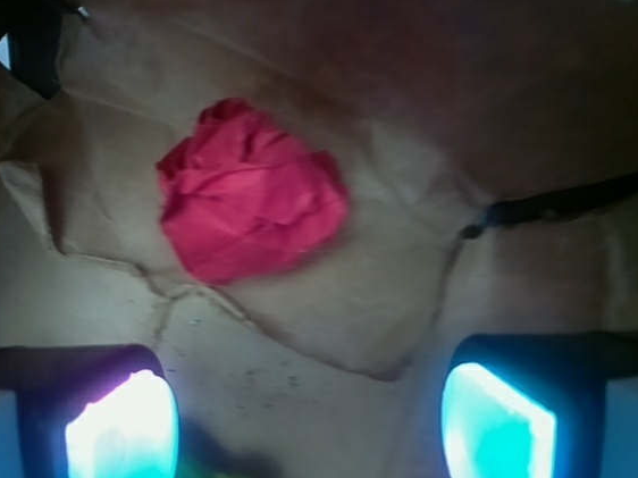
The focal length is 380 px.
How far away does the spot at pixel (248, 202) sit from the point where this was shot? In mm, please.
85 mm.

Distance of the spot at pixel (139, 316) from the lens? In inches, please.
4.9 in.

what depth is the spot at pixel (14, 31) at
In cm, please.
10.4 cm.

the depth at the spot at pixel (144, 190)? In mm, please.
125 mm.

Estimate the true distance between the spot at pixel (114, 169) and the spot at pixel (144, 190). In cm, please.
1.3 cm.

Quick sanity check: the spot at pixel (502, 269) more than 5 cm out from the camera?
Yes.

